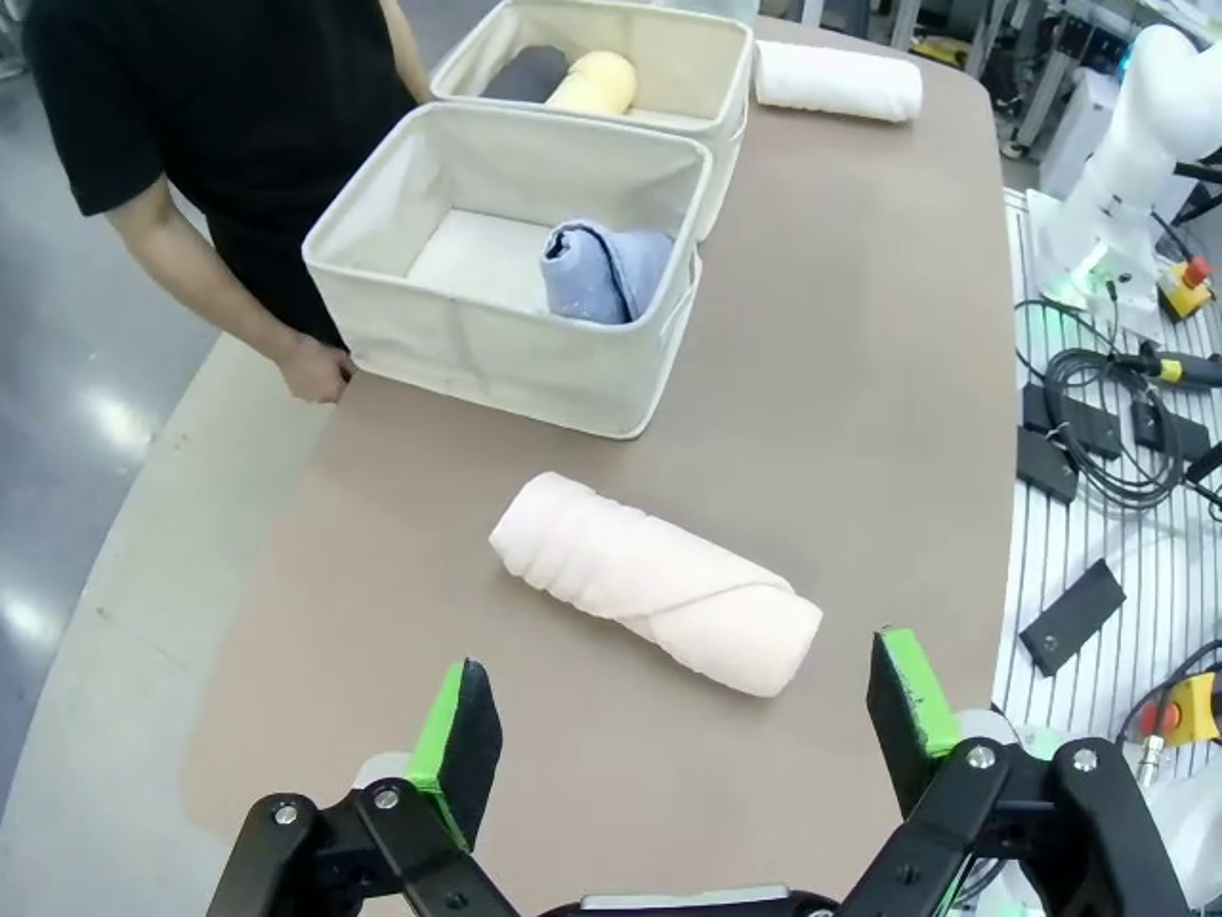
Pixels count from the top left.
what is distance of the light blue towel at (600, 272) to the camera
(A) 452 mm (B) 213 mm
A

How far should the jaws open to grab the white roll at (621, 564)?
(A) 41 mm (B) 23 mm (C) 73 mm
C

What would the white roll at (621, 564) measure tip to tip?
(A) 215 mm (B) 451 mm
A

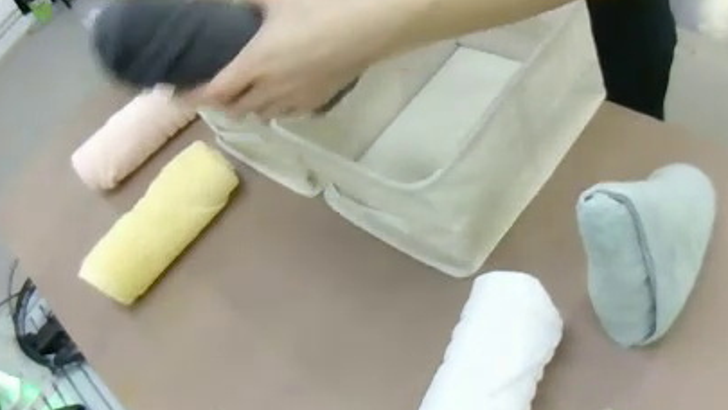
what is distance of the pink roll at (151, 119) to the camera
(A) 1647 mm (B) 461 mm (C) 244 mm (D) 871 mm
D

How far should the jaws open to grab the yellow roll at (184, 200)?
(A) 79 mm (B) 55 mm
A

